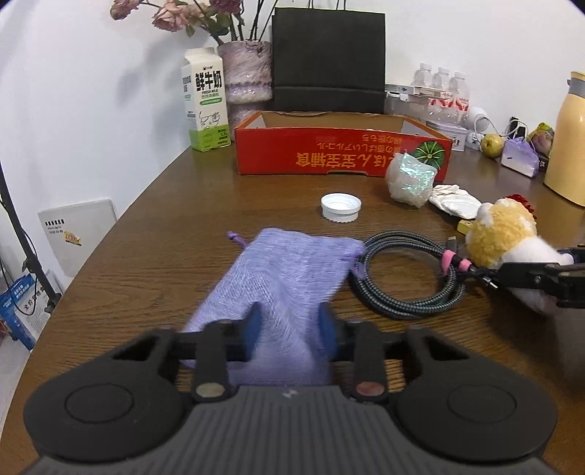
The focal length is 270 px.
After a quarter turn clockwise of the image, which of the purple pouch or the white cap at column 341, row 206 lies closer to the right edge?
the white cap
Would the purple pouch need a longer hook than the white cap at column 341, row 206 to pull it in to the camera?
no
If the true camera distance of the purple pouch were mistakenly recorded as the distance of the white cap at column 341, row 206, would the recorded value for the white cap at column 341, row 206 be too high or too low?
too low
